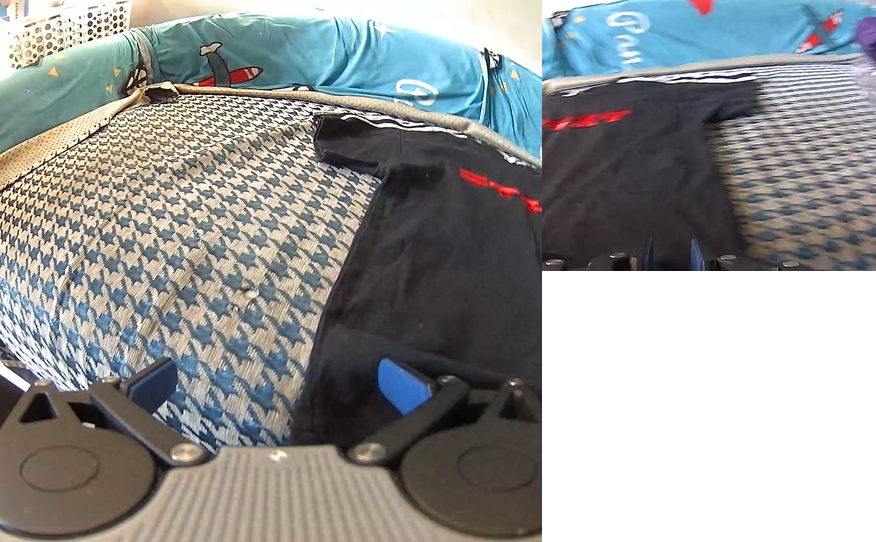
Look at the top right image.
<question>Camera-to-spot at (723, 56) range, in millimeters? Roughly is fine. Answer in JSON.</question>
<answer>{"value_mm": 645}</answer>
<question>Depth reading at the spot at (544, 71), in millimeters? Roughly is fine. Answer in JSON.</question>
<answer>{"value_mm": 566}</answer>
<question>how far away is the spot at (818, 192) from the camera in this shot
Answer in millimeters. Roughly is fine. Answer in JSON.</question>
<answer>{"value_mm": 265}</answer>
